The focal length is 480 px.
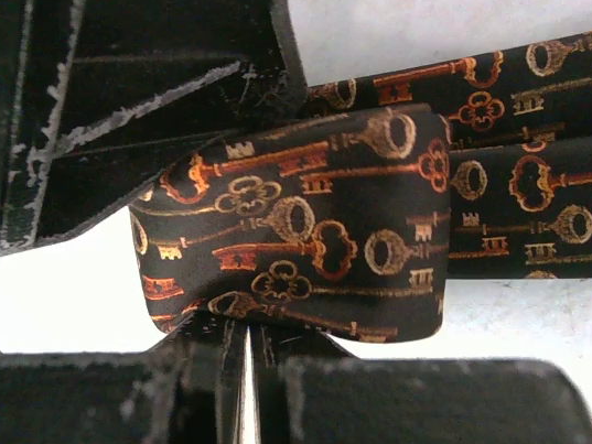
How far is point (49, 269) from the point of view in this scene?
7.00 inches

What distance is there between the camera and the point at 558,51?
11.0cm

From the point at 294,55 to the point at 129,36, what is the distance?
40mm

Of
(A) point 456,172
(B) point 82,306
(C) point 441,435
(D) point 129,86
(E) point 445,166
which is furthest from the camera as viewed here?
(B) point 82,306

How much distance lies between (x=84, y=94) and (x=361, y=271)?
0.057 meters

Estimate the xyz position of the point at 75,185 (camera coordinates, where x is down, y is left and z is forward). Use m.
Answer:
(-0.006, 0.039, 0.080)

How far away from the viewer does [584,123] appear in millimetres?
113

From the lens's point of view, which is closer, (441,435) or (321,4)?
(441,435)

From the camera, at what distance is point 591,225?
0.364ft

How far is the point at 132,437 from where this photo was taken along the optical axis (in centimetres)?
3.0

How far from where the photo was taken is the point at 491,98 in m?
0.117

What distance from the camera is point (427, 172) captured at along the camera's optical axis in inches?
3.53

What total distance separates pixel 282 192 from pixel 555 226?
6.5 cm

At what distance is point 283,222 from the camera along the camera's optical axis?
0.094 metres

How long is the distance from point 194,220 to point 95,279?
0.093m

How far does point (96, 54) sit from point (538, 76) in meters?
0.096

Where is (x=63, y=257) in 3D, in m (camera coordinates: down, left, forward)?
(0.014, 0.089, 0.174)

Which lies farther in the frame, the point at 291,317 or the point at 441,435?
the point at 291,317

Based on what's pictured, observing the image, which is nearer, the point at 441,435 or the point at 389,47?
the point at 441,435

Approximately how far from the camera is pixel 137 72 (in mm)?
71

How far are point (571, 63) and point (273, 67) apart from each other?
6.7 cm

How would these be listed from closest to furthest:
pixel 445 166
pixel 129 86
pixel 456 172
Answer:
pixel 129 86 → pixel 445 166 → pixel 456 172

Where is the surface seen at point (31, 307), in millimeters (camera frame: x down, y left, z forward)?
(36, 109, 186)
